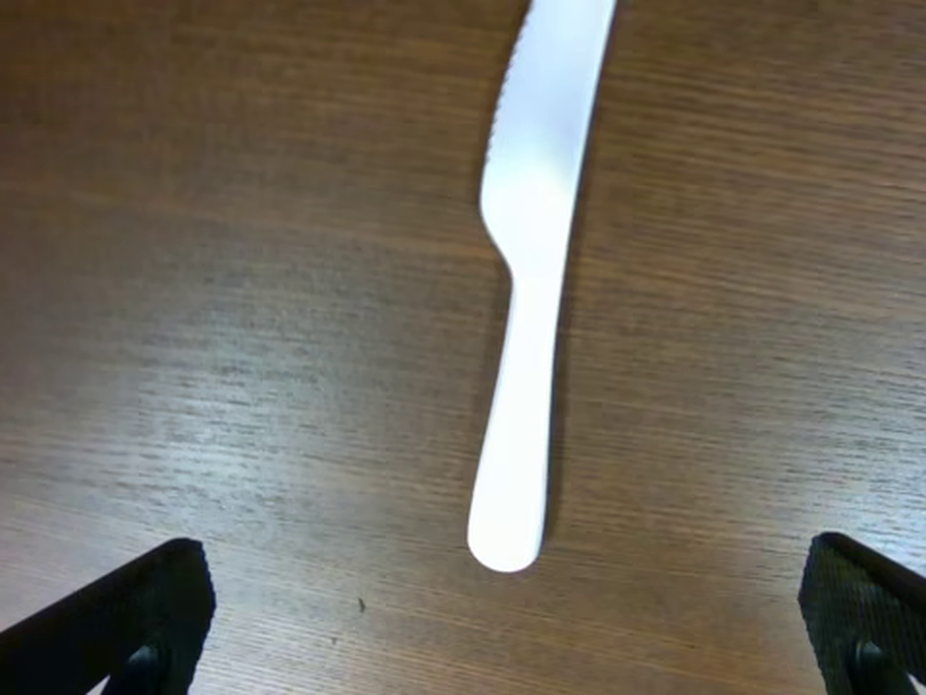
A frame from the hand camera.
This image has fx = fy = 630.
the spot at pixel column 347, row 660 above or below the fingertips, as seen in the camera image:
below
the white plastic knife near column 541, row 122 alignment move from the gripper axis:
7 mm right / 56 mm up
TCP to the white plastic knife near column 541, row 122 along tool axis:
80 mm
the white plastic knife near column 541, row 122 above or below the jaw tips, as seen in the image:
above
